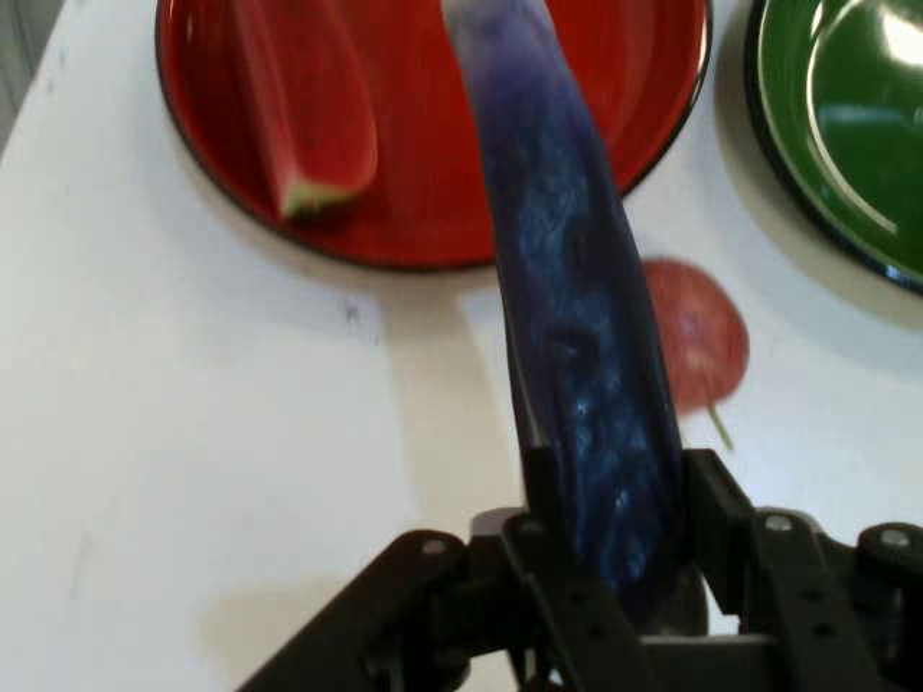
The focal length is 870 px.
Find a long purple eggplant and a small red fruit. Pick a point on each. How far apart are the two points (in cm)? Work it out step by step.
Long purple eggplant: at (568, 304), depth ≈ 17.8 cm
Small red fruit: at (708, 338), depth ≈ 32.6 cm
Gap across the image ≈ 7.0 cm
Depth gap = 32.6 - 17.8 = 14.8 cm
Straight-line distance = √(gap across the image² + depth gap²) = √(7.0² + 14.8²) = 16.4 cm
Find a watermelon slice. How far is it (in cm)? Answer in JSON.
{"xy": [306, 100], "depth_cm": 34.4}
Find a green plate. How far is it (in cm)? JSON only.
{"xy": [844, 131], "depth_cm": 39.5}
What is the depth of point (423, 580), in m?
0.13
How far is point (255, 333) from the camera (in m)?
0.39
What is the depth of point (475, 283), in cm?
39.1
